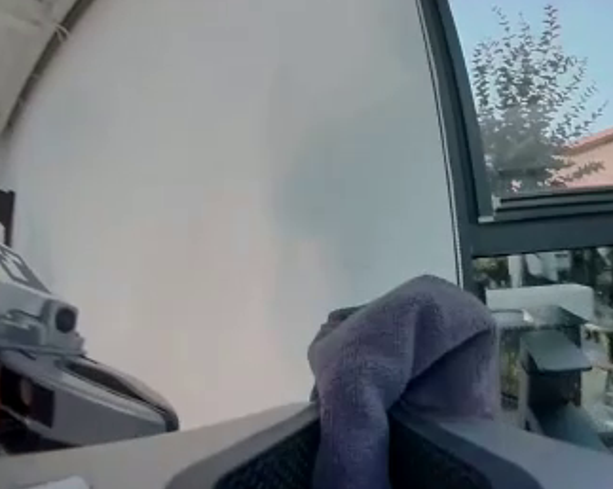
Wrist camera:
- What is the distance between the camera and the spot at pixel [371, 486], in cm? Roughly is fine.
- 7 centimetres.
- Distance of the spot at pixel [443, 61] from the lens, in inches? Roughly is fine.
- 22 inches.
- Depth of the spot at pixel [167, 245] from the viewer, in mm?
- 610 millimetres.
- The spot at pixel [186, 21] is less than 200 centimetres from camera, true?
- Yes.
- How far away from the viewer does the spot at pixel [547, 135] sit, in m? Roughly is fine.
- 0.53 metres.
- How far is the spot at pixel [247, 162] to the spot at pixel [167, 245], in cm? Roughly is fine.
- 26 centimetres.
